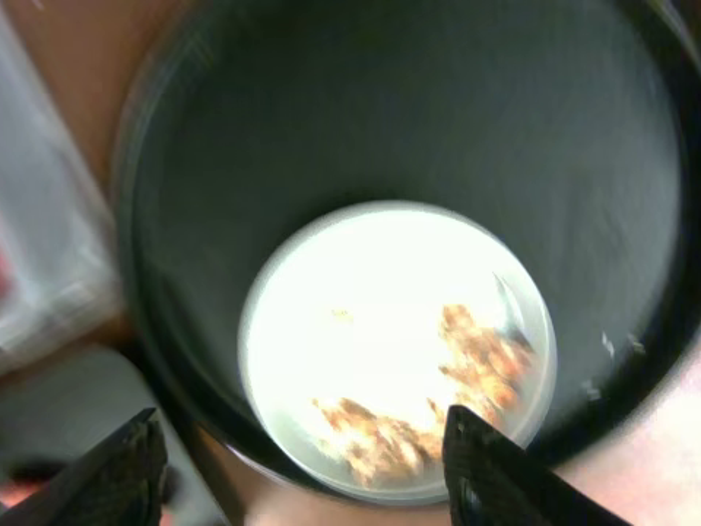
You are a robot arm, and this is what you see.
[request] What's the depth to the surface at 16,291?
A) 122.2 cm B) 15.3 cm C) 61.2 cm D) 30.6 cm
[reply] D
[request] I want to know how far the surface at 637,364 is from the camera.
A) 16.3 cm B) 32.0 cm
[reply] B
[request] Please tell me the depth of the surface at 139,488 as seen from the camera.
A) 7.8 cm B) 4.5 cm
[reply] A
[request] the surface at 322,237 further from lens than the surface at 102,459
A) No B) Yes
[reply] B
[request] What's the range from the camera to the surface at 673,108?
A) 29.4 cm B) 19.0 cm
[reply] A
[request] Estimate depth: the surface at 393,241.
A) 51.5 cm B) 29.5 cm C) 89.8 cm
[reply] B
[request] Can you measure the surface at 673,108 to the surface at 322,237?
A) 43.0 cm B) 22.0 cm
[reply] B
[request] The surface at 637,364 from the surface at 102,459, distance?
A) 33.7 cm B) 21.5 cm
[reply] A
